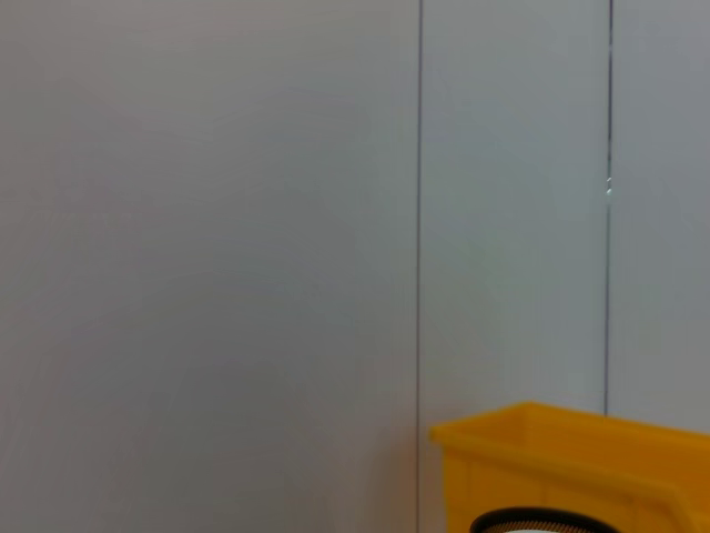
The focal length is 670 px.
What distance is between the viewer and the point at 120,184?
38.8 centimetres

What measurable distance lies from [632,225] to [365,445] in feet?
1.627

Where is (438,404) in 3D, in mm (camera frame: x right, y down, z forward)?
(81, 121, 604)

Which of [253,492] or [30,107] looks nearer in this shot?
[30,107]

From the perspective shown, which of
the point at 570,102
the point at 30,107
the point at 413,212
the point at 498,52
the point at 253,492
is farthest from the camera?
the point at 570,102

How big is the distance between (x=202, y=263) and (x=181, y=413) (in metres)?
0.094

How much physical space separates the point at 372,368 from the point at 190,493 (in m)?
0.176

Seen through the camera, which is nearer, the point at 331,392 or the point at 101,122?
the point at 101,122

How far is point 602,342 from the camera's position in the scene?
0.865 m

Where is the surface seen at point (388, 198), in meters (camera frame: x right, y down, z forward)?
(0.034, -0.058, 0.552)

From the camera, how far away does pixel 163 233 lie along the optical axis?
1.340 feet

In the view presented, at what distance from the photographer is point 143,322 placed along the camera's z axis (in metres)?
0.401

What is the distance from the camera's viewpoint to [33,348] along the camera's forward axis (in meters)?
0.356

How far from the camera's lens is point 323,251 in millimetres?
502

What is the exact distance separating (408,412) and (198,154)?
11.20 inches

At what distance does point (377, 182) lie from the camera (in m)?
0.541

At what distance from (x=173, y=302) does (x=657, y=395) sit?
65.1 cm

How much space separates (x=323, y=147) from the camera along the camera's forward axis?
1.638 feet

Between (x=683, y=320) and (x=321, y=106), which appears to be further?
(x=683, y=320)

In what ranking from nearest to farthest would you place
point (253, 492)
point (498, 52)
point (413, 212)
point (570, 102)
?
point (253, 492), point (413, 212), point (498, 52), point (570, 102)

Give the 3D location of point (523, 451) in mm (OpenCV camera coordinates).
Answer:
(121, 126, 469)

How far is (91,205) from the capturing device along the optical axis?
37.7 centimetres

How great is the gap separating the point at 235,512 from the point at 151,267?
17.4cm
